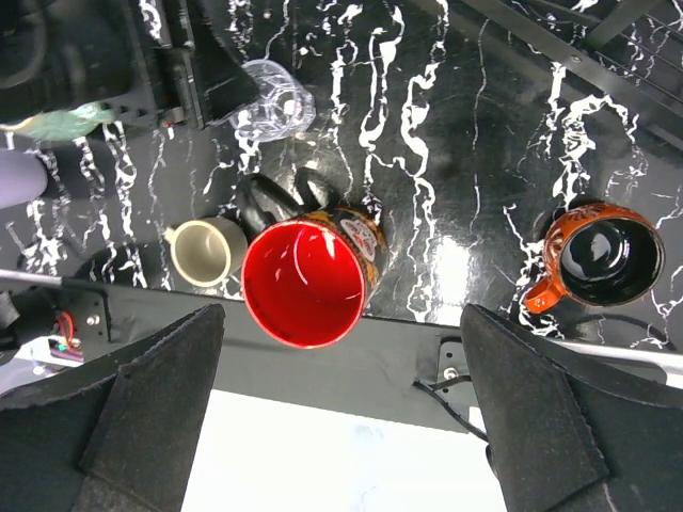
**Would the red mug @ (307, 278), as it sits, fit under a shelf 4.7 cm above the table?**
No.

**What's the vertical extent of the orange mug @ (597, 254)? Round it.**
6 cm.

